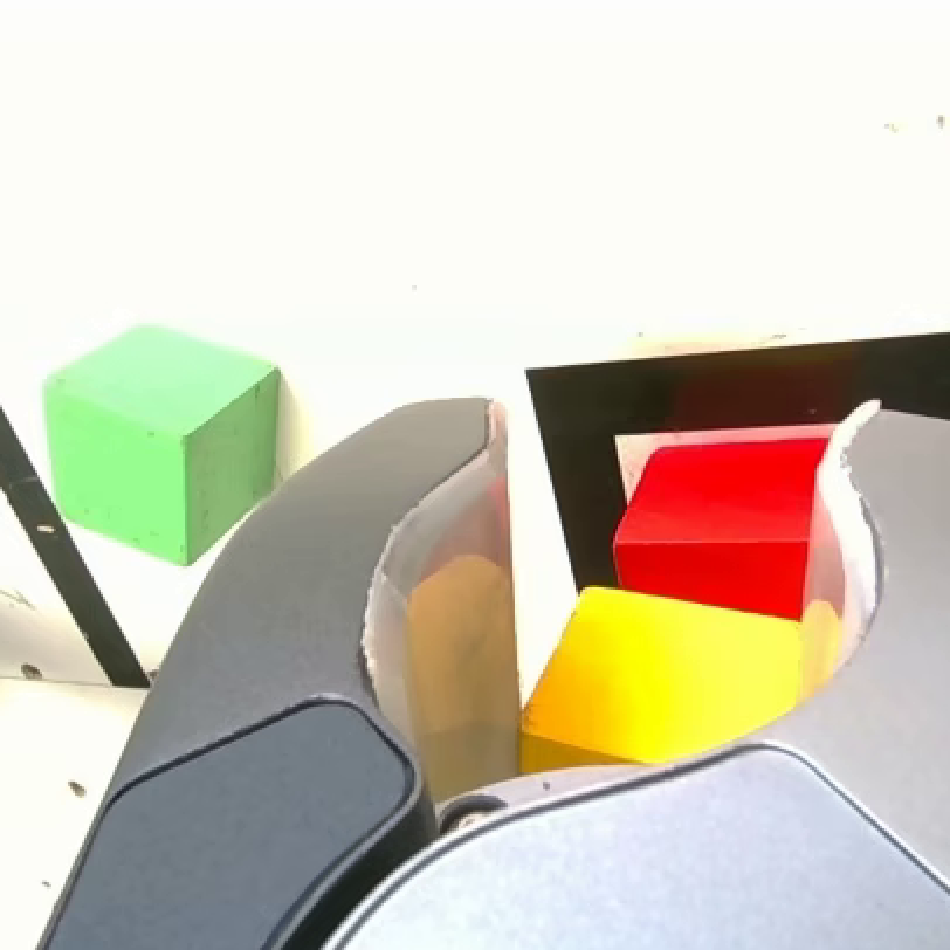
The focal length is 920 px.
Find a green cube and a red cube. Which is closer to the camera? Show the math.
Green cube: pixel (164, 415), depth ≈ 20.7 cm
Red cube: pixel (714, 532), depth ≈ 17.3 cm
Depths: 17.3 < 20.7
Closer to the camera: red cube
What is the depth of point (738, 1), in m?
0.16
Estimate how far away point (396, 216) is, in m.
0.20
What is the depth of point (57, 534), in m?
0.30
